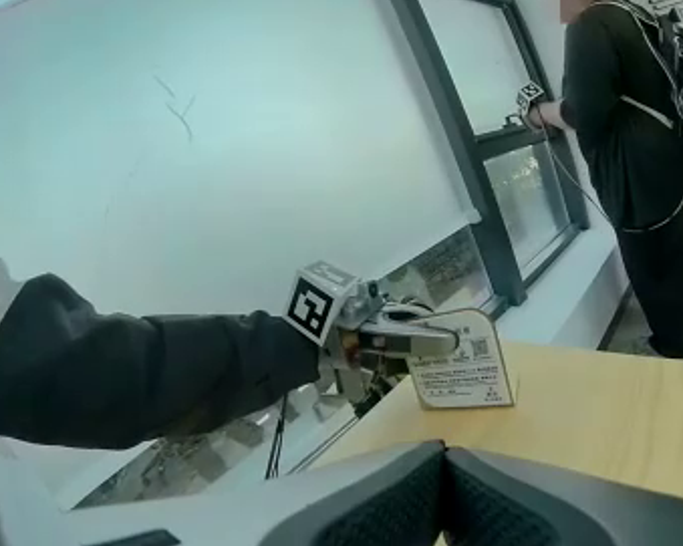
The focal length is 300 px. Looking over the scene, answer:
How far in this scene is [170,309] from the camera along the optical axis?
72.0 cm

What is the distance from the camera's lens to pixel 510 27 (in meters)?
1.27

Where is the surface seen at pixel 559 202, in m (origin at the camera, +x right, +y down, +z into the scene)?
(1.257, -0.458, 1.479)

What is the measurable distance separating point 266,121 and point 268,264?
1.268ft

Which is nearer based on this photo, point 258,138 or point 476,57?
point 258,138

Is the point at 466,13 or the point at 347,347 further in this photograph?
the point at 466,13

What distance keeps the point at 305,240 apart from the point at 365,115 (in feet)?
1.51

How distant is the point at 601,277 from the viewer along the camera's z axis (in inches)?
38.06

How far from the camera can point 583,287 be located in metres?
0.93

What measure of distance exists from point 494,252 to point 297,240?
2.425 feet

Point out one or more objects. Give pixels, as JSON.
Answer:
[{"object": "card stand", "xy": [462, 359]}]

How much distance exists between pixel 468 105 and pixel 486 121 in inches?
4.81

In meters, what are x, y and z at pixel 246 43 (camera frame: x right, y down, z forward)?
(-0.311, -0.647, 0.806)

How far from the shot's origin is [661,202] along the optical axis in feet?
1.77

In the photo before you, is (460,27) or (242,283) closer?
(242,283)

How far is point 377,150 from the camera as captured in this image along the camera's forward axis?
3.169 feet

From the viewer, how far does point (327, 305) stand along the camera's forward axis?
0.34 meters

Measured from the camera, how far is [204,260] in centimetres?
75.8
